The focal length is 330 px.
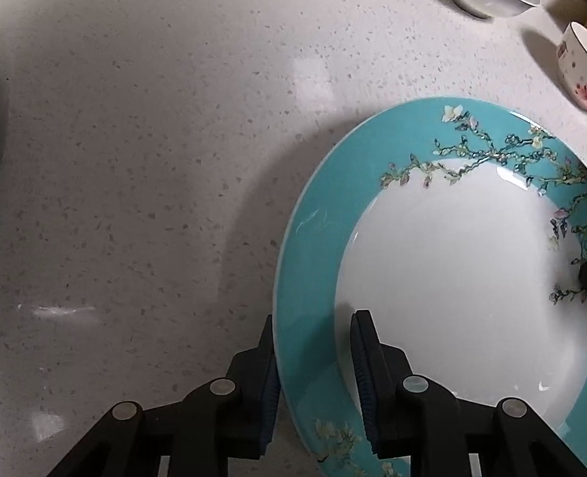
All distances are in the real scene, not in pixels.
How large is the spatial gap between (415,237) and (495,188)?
0.065 meters

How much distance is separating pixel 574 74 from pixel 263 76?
339 mm

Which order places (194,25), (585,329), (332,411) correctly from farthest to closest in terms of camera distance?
(194,25), (585,329), (332,411)

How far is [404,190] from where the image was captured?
15.4 cm

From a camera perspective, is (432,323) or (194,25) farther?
(194,25)

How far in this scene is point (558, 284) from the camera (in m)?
0.162

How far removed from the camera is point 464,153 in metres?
0.158

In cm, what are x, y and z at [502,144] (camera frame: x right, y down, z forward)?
(11.9, -5.5, 15.6)

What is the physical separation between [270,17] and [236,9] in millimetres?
29

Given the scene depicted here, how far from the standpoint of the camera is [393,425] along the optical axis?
0.065 meters

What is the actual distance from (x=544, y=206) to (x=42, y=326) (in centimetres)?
31.4

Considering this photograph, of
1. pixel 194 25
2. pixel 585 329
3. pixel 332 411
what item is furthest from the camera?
pixel 194 25

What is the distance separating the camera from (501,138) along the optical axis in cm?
15.4

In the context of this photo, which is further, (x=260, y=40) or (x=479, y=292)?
(x=260, y=40)

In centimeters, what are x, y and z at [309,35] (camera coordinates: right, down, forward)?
(0.9, -14.8, 20.8)

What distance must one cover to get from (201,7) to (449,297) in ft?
0.876

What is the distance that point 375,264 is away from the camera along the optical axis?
5.81 inches

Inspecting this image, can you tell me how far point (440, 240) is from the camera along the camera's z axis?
157 mm

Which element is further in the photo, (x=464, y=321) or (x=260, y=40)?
(x=260, y=40)

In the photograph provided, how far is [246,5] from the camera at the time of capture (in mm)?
210

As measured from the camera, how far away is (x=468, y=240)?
160 millimetres

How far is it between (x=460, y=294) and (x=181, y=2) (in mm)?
288

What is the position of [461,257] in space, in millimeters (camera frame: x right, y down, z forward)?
(89, 10, 158)
